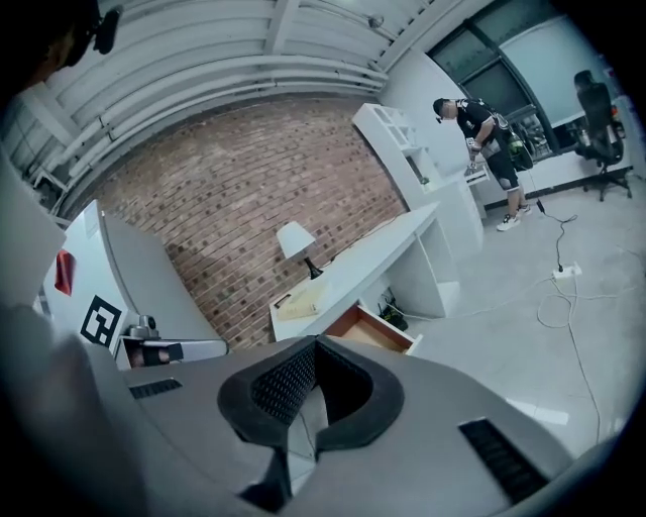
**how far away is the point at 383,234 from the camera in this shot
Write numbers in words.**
Ninety-six centimetres.

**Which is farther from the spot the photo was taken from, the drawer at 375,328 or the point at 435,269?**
The point at 435,269.

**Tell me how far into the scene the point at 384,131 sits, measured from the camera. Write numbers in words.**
One hundred twenty-four centimetres.

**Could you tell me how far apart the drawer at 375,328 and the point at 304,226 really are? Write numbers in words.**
Eighty-four centimetres.

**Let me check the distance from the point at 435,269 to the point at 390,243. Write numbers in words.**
Seventy-three centimetres.

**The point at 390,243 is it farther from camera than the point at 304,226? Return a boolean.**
False

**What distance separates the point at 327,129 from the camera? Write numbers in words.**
One hundred thirty-one centimetres.

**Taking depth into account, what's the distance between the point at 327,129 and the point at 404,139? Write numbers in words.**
Eighty-six centimetres.

